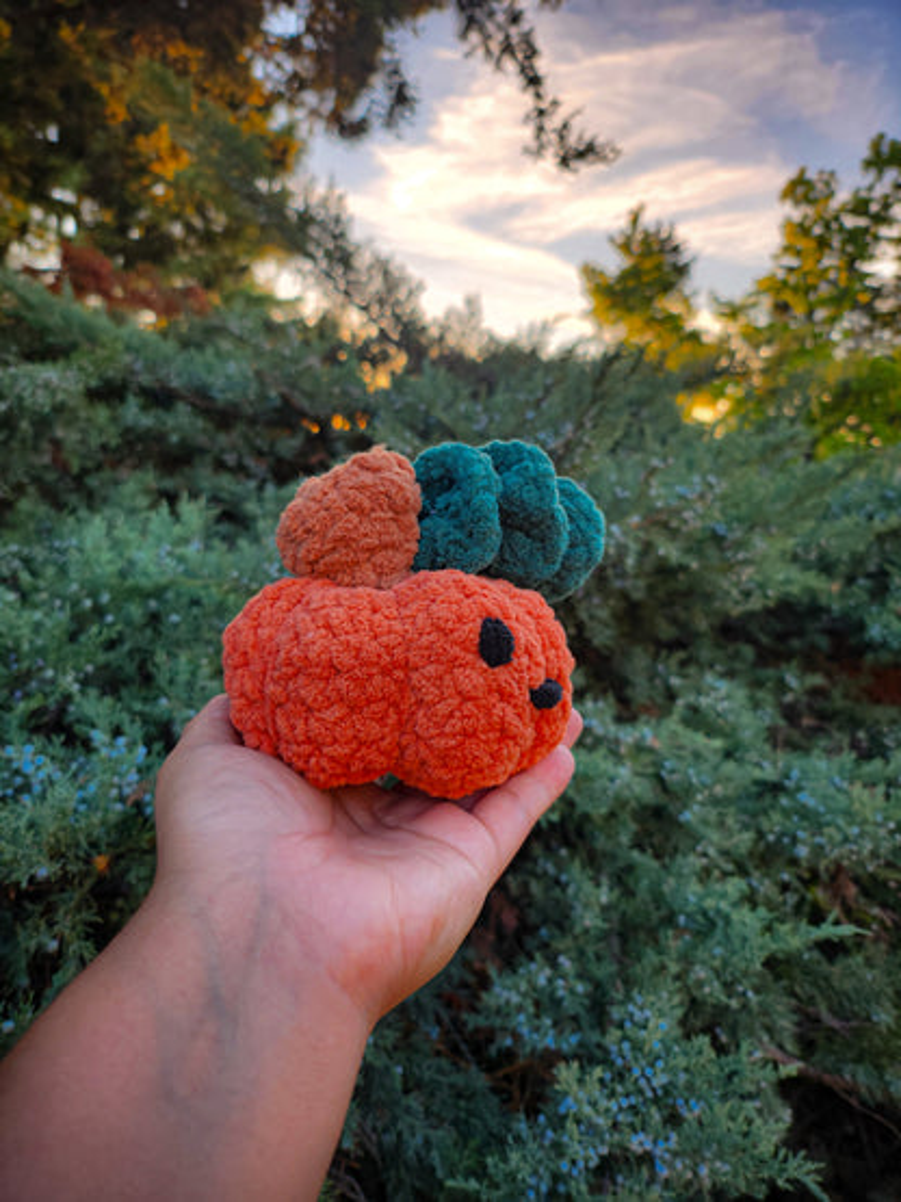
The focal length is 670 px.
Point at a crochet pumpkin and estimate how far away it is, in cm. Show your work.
Pixel: (414, 620)
Endpoints: (276, 754), (570, 481)
Apparent size = √((570 - 276)² + (754 - 481)²) = 401 px
Real size ≈ 11.0 cm
Depth = focal length · real size / apparent size = 670 · 11.0 / 401 = 18.4 cm
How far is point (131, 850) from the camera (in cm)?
23.3
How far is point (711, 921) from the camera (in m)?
0.267
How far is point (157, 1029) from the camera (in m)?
0.138
